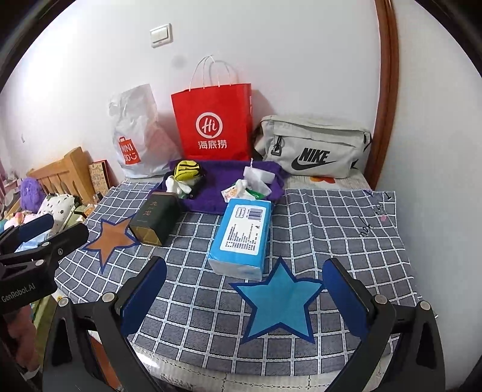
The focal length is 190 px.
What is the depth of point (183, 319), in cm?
25.7
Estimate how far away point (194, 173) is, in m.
0.487
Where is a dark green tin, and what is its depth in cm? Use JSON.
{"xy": [155, 219], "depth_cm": 35.6}
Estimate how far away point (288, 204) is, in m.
0.458
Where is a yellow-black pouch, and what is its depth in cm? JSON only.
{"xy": [188, 170], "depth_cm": 48.4}
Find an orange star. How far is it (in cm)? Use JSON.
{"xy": [113, 237], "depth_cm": 39.6}
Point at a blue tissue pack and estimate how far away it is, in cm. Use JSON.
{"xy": [241, 238], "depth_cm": 31.5}
